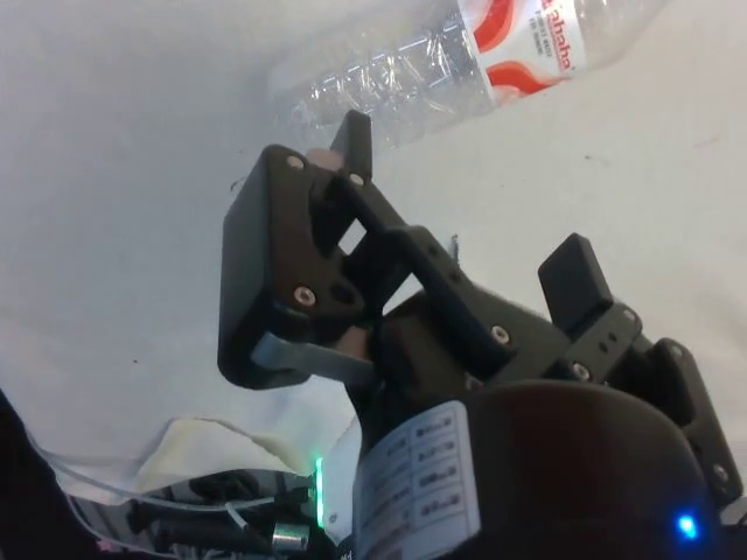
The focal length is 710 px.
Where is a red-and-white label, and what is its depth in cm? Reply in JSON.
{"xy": [528, 41], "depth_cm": 33.2}
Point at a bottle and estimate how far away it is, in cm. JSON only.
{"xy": [424, 64], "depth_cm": 34.7}
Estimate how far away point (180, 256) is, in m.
0.504
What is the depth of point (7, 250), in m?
0.493
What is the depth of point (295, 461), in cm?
64.9
